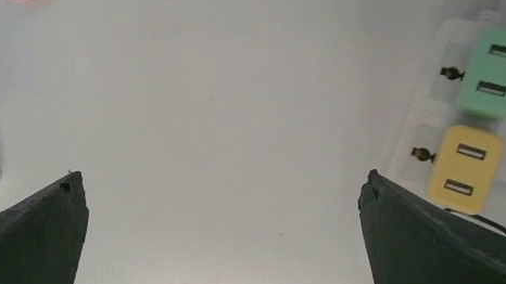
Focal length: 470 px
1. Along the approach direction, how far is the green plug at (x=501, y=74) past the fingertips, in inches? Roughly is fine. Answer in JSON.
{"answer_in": 3}
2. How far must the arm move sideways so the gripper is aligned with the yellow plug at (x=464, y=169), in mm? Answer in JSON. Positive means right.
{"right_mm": 115}
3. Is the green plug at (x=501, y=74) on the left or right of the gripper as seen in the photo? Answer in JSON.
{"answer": "right"}
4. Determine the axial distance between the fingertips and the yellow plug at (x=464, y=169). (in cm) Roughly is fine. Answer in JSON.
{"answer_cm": 4}
